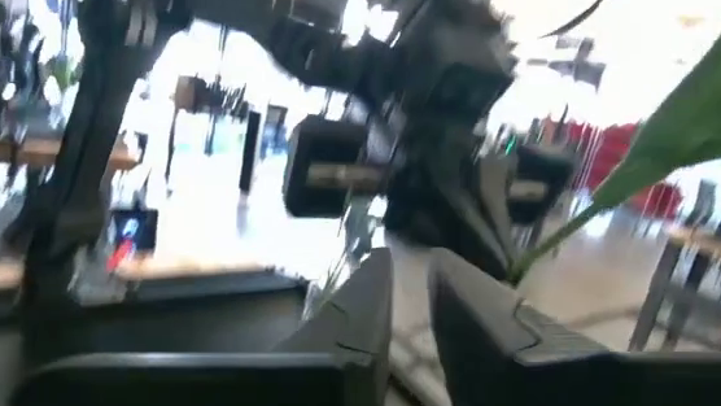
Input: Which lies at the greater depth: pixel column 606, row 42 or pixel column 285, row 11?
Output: Pixel column 606, row 42
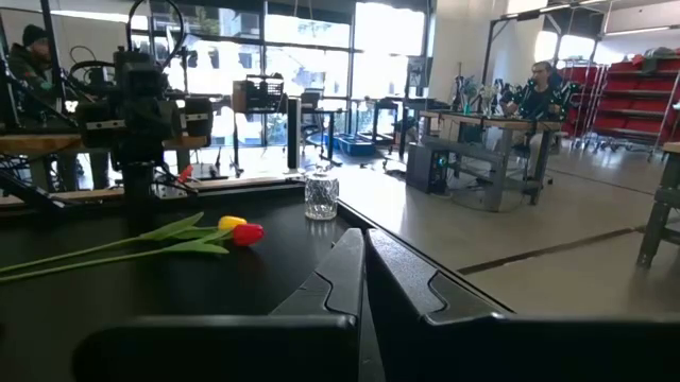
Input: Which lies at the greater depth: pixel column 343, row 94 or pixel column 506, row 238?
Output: Pixel column 343, row 94
